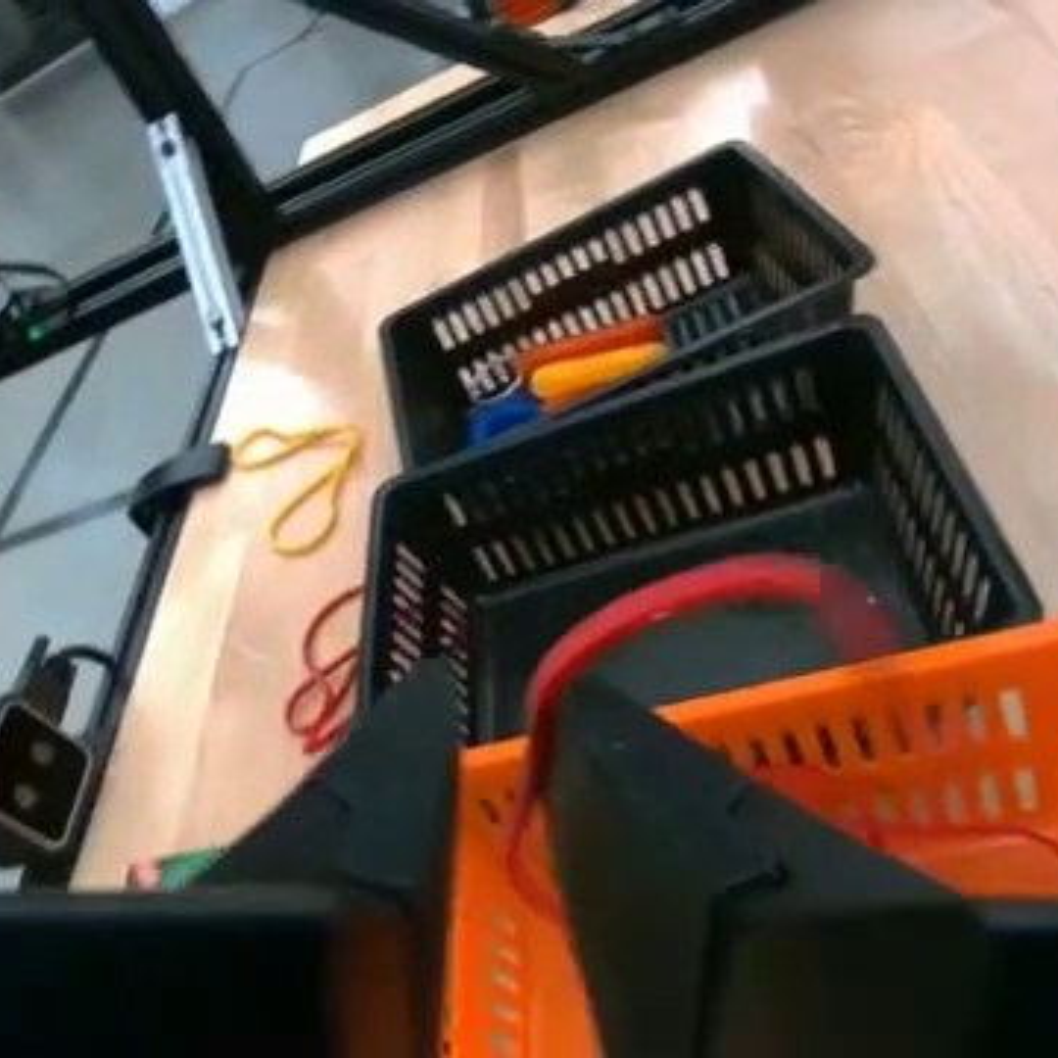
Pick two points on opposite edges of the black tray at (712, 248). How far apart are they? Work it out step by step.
Actual span ≈ 16.0 cm
Edges: (387, 371), (830, 214)
Apparent span = √((830 − 387)² + (371 − 214)²) = 470 px
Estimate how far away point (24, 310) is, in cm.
73.4
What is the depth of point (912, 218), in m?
0.364
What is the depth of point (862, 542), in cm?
27.5
